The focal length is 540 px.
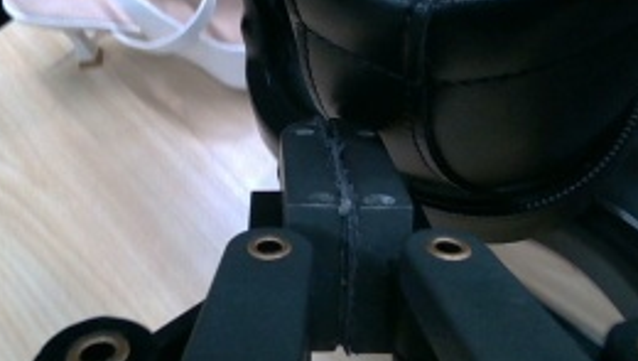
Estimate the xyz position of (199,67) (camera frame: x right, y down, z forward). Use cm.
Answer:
(-7.9, -7.5, 34.5)

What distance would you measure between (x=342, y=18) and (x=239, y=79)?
0.794 feet

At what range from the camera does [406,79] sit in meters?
0.106

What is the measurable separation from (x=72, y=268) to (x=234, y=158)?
0.350ft

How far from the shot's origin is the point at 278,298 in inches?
2.52

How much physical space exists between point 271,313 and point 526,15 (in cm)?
5.0

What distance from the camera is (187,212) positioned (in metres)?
0.295

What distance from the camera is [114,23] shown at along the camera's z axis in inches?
11.75

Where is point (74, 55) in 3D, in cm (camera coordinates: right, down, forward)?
(-17.4, -8.9, 36.3)

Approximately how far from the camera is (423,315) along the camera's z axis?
0.229 ft

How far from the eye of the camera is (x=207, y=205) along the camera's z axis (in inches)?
11.64

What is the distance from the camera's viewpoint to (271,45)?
7.59 inches

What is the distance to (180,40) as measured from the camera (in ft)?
0.921

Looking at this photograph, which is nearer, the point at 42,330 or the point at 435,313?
the point at 435,313

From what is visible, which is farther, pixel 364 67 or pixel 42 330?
pixel 42 330

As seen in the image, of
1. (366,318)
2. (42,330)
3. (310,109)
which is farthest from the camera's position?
(42,330)

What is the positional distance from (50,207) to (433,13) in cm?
28.3

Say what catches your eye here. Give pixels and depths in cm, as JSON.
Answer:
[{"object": "black shoe", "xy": [501, 72], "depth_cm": 10.0}]
